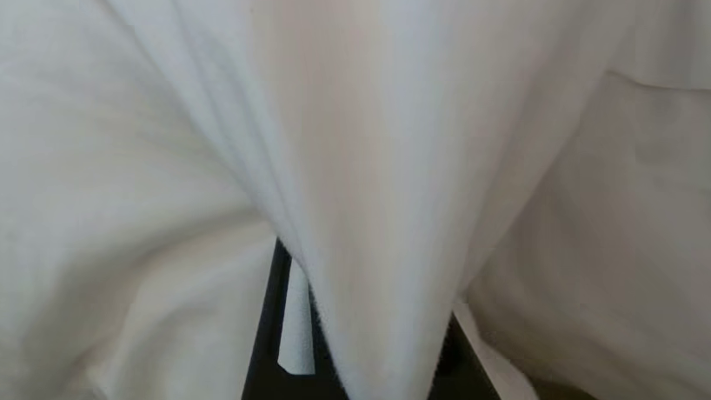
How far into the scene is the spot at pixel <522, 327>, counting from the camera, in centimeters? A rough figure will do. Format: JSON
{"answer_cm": 21}

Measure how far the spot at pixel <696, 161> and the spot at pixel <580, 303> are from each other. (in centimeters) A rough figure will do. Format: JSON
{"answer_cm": 6}

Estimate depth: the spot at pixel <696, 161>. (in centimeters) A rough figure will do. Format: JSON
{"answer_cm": 18}

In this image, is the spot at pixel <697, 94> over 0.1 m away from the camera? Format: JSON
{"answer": true}

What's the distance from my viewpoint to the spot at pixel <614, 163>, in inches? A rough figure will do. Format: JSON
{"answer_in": 7}

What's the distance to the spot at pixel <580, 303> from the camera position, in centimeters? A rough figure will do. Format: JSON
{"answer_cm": 19}

